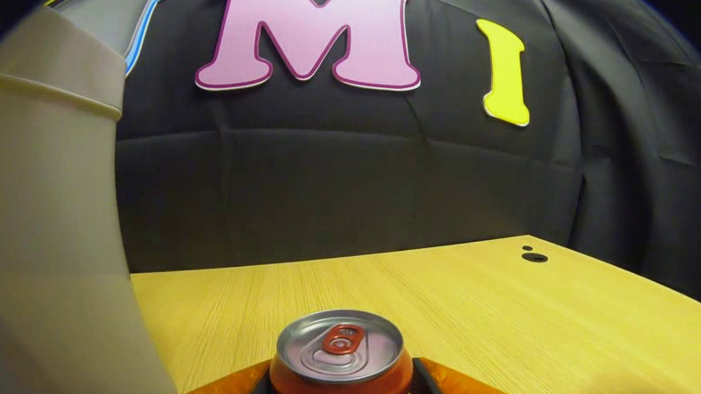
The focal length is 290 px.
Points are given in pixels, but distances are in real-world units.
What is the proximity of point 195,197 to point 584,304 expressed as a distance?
628 millimetres

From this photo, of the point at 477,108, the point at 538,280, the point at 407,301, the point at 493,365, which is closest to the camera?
the point at 493,365

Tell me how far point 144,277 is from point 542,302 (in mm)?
656

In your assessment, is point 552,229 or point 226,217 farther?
point 552,229

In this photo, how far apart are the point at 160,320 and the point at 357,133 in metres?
0.427

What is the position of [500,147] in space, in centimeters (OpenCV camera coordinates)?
(30.6, -13.0, 52.6)

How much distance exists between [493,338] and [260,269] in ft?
1.221

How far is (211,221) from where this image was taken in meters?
0.426

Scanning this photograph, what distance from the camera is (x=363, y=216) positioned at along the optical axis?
0.490 m

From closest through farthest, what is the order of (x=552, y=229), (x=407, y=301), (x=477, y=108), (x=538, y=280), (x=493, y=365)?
(x=493, y=365), (x=407, y=301), (x=538, y=280), (x=477, y=108), (x=552, y=229)

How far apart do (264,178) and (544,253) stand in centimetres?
58.2

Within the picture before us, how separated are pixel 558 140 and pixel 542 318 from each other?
53.4cm

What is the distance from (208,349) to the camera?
9.05 inches

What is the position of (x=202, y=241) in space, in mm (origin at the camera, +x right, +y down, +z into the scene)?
(-251, 76, 430)

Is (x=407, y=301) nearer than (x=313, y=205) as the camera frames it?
Yes

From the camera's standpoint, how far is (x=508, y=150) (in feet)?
1.748

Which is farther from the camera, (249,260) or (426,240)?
(426,240)

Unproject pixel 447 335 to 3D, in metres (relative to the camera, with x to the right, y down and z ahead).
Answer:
(0.106, 0.163, 0.255)

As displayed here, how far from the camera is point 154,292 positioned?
35.0cm

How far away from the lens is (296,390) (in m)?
0.086

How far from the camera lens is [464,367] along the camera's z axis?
0.199 m

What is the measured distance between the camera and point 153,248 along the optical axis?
0.405 metres

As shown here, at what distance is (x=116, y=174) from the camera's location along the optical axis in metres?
0.356
